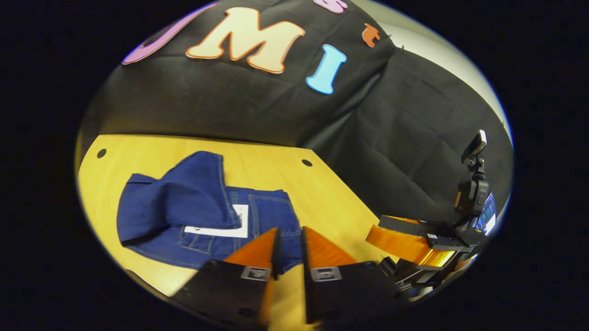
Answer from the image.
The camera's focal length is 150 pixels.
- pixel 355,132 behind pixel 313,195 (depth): 24.7 cm
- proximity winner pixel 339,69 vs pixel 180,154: pixel 180,154
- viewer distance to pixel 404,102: 51.5 cm
